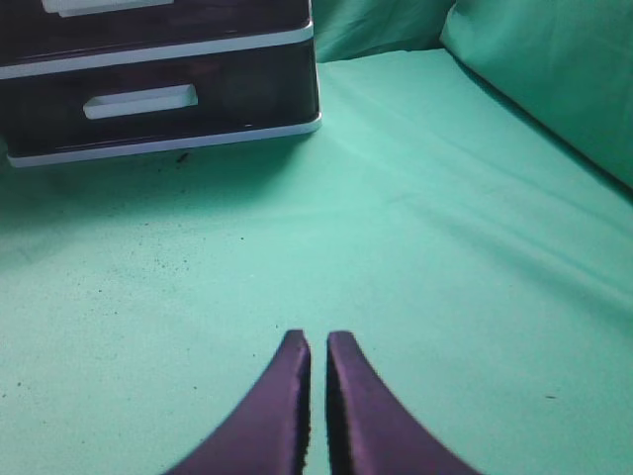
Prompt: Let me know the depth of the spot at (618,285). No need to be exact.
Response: 0.28 m

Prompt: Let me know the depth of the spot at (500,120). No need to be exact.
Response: 0.46 m

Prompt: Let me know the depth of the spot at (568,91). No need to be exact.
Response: 0.39 m

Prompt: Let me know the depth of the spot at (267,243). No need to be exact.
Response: 0.35 m

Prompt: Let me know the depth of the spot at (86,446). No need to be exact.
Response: 0.24 m

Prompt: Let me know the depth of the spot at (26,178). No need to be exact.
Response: 0.48 m

